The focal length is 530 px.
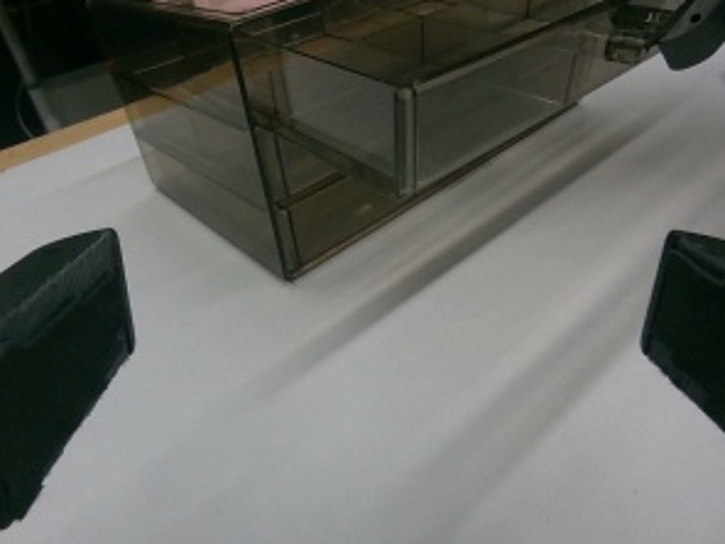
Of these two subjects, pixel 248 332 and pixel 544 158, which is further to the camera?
pixel 544 158

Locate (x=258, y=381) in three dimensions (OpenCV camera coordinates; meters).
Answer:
(-0.037, 0.038, 0.186)

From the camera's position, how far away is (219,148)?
21.6 centimetres

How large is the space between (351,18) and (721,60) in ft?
1.114

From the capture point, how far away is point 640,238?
232 millimetres

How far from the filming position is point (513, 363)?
183mm

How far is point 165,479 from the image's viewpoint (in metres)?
0.158

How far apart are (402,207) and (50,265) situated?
20.0 cm

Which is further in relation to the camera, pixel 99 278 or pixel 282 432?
pixel 282 432

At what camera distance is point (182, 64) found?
20.5cm

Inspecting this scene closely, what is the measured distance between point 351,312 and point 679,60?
15.1cm

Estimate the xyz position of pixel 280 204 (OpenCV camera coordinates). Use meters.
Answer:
(-0.032, -0.027, 0.208)

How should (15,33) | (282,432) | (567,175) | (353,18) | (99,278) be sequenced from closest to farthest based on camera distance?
(99,278)
(282,432)
(353,18)
(567,175)
(15,33)

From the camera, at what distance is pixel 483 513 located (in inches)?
5.63

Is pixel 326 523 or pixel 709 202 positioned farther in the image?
pixel 709 202

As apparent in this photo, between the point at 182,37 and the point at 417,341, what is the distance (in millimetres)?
143

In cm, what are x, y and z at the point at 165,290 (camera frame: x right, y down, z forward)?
(-8.7, 0.8, 23.1)

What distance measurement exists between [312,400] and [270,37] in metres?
0.124

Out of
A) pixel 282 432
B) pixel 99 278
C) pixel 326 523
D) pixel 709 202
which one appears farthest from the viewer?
pixel 709 202

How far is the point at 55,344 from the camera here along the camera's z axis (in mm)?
70

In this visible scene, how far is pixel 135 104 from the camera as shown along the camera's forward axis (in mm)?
261

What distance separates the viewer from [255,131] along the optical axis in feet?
0.621

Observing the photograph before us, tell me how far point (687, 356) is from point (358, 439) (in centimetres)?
11.2
